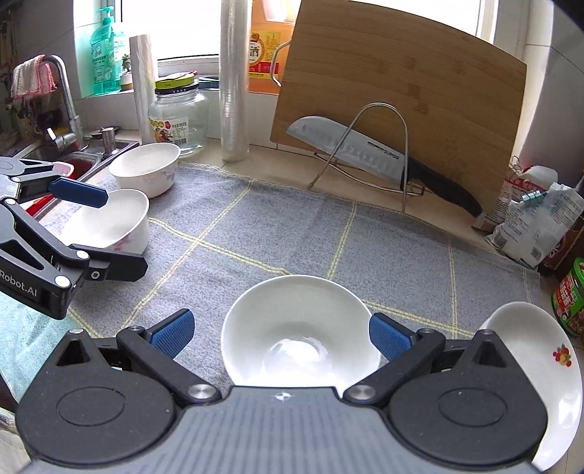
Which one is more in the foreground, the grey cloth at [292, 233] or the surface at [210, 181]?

the grey cloth at [292, 233]

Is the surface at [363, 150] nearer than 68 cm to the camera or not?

yes

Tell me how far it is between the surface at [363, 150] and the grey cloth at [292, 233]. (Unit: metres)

0.153 m

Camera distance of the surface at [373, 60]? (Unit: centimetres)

28.9 cm

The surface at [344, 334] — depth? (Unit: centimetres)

20.9 cm

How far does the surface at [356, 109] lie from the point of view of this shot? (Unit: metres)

0.326 m

